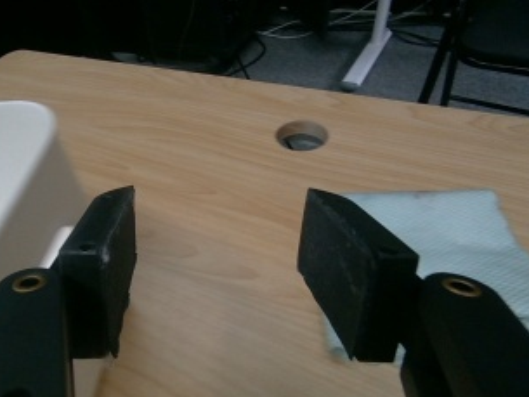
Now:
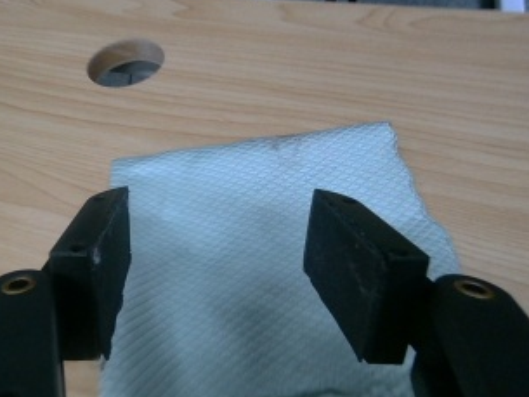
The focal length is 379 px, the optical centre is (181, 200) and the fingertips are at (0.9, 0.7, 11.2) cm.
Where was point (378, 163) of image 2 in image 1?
[485, 213]
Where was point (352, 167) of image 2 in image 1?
[468, 213]
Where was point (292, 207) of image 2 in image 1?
[427, 232]
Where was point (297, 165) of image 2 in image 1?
[431, 208]
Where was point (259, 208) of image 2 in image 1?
[406, 231]
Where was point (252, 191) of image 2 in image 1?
[402, 220]
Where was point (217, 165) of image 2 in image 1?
[380, 203]
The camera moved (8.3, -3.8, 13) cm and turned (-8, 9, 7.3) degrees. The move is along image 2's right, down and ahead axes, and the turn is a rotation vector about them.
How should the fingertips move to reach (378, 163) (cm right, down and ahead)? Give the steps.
In image 1: (485, 213)
Lens distortion: small
Without the rotation = (485, 213) rotated by (8, -9, -7.3) degrees = (396, 130)
Disparity in y = 130 − 163 = -33 px
Pixels from centre = 130 − 200 = -70 px
Depth = (focal length × move down − pixels from centre × move ahead) / disparity = (379 × (-3.8) − (-70) × 13) / (-33) = (-1440.2 − (-910)) / (-33) = -530.2 / (-33) = 16.1 cm
Right of the camera = (x − centre x) × depth / focal length = (378 − 181) × 16.1 / 379 = 8.4 cm
Down from the camera = (y − centre y) × depth / focal length = (163 − 200) × 16.1 / 379 = -1.6 cm
Offset = (right, down, depth) − fingertips = (8.4, -1.6, 16.1) − (0.9, 0.7, 11.2) = (7.5, -2.3, 4.9) cm
Between the fingers? no
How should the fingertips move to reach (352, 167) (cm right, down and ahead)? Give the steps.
In image 1: (468, 213)
Lens distortion: small
Without the rotation = (468, 213) rotated by (8, -9, -7.3) degrees = (382, 131)
Disparity in y = 131 − 167 = -36 px
Pixels from centre = 131 − 200 = -69 px
Depth = (focal length × move down − pixels from centre × move ahead) / disparity = (379 × (-3.8) − (-69) × 13) / (-36) = (-1440.2 − (-897)) / (-36) = -543.2 / (-36) = 15.1 cm
Right of the camera = (x − centre x) × depth / focal length = (352 − 181) × 15.1 / 379 = 6.8 cm
Down from the camera = (y − centre y) × depth / focal length = (167 − 200) × 15.1 / 379 = -1.3 cm
Offset = (right, down, depth) − fingertips = (6.8, -1.3, 15.1) − (0.9, 0.7, 11.2) = (5.9, -2.0, 3.9) cm
Between the fingers? no
